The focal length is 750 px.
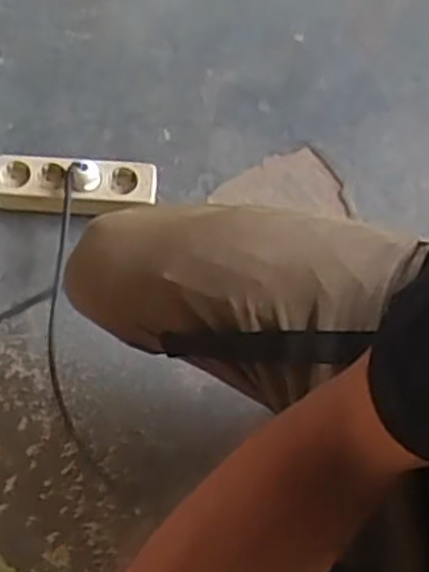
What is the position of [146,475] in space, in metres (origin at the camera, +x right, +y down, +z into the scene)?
(-0.076, 0.213, 0.819)

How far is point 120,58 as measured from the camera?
1043 millimetres

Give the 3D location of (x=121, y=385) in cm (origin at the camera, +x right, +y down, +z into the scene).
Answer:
(-11.0, 11.8, 86.7)

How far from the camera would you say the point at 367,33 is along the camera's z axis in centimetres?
110.4

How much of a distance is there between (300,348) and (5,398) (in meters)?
0.411

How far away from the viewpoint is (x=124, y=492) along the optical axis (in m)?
0.812

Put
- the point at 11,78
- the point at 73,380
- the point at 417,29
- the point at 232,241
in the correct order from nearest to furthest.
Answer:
the point at 232,241
the point at 73,380
the point at 11,78
the point at 417,29

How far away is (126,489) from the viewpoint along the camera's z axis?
32.01 inches

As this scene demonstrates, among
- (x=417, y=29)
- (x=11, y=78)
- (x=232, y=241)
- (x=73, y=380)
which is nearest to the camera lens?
(x=232, y=241)

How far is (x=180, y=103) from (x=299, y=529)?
2.510 ft

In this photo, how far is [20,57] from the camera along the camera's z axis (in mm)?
1030

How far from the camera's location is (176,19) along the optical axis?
1.084m

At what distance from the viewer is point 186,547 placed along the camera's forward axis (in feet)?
1.206

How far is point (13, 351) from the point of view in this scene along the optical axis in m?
0.877

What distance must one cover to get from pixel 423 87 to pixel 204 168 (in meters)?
0.309

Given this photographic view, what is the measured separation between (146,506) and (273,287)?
1.107 feet

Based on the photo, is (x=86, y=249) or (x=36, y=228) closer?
(x=86, y=249)

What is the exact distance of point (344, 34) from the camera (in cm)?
110.8

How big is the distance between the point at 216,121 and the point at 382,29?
0.895 ft

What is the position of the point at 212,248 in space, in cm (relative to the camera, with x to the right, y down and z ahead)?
(-0.3, -2.9, 62.3)

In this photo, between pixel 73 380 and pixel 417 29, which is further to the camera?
pixel 417 29

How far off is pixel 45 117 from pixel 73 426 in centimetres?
41.6

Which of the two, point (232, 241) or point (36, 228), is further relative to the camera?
point (36, 228)
